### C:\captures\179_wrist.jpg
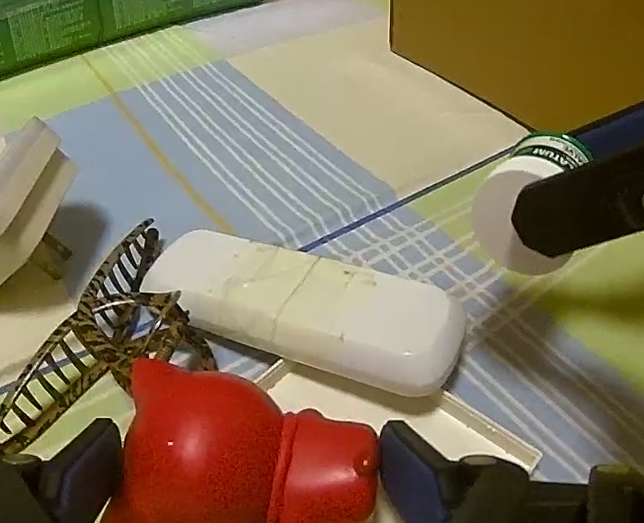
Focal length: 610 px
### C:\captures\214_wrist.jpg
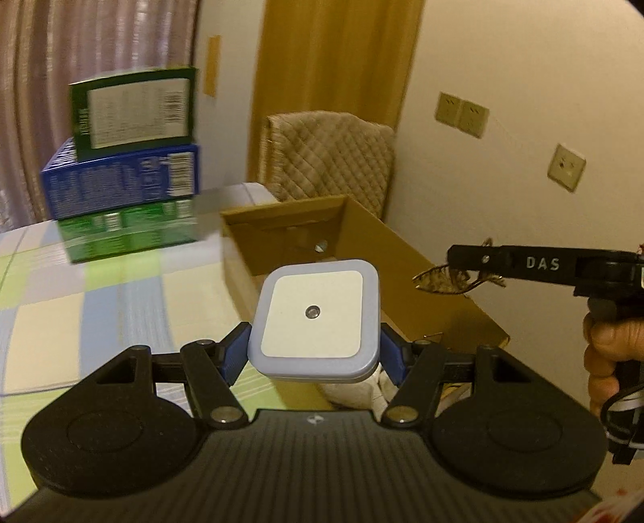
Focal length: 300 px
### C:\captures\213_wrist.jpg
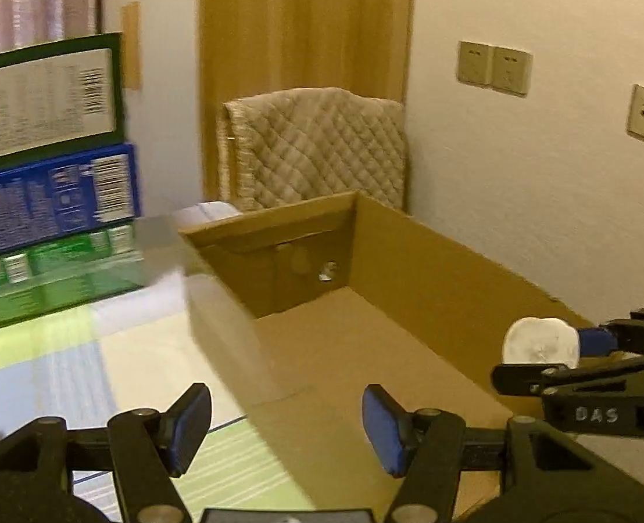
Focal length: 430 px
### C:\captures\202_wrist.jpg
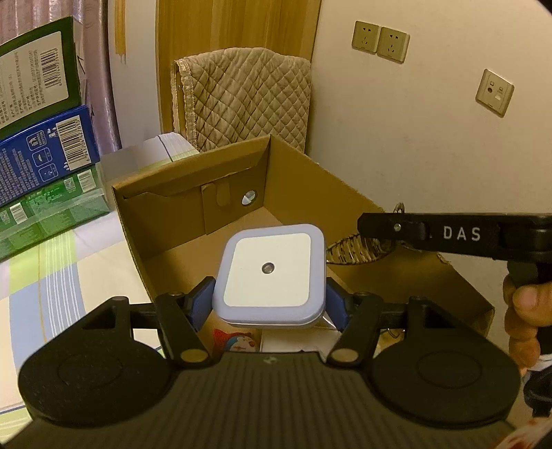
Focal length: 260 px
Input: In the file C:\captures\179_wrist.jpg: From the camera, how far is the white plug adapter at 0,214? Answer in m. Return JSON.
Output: {"answer_m": 0.183}
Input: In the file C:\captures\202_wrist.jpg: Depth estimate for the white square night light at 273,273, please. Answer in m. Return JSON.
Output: {"answer_m": 0.131}
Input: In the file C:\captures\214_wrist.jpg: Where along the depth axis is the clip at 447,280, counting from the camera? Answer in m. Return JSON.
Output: {"answer_m": 0.231}
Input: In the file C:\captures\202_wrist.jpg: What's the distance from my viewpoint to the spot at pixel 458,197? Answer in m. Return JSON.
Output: {"answer_m": 0.553}
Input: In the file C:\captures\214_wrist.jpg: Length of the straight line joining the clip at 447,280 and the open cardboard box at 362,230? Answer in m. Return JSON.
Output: {"answer_m": 0.246}
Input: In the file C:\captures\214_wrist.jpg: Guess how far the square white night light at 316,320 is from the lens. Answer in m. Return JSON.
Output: {"answer_m": 0.131}
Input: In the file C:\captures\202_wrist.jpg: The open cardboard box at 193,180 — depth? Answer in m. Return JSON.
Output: {"answer_m": 0.286}
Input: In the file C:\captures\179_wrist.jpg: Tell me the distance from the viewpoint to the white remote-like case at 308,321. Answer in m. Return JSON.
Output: {"answer_m": 0.188}
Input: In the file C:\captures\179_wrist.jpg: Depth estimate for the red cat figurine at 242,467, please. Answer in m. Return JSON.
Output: {"answer_m": 0.130}
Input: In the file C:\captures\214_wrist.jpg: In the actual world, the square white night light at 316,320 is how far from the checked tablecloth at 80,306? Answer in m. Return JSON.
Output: {"answer_m": 0.437}
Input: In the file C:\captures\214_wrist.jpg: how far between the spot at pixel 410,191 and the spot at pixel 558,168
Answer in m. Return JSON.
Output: {"answer_m": 0.502}
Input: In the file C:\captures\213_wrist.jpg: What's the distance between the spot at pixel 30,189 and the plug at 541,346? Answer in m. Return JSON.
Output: {"answer_m": 0.481}
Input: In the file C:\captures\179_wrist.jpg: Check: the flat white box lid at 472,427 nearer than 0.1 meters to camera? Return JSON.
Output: {"answer": false}
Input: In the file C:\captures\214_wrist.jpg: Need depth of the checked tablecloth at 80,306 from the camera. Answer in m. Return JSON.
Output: {"answer_m": 0.360}
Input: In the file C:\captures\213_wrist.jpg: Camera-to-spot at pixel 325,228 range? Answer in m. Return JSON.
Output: {"answer_m": 0.480}
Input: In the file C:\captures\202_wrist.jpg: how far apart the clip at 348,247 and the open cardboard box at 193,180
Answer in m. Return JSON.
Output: {"answer_m": 0.186}
